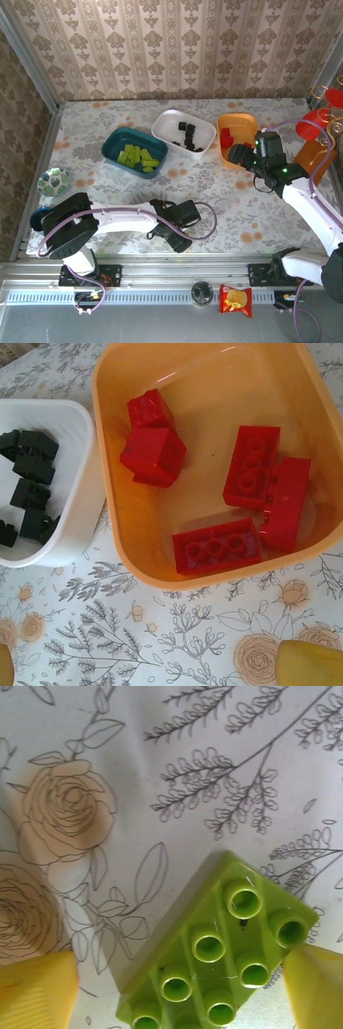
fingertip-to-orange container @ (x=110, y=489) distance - 17.3cm
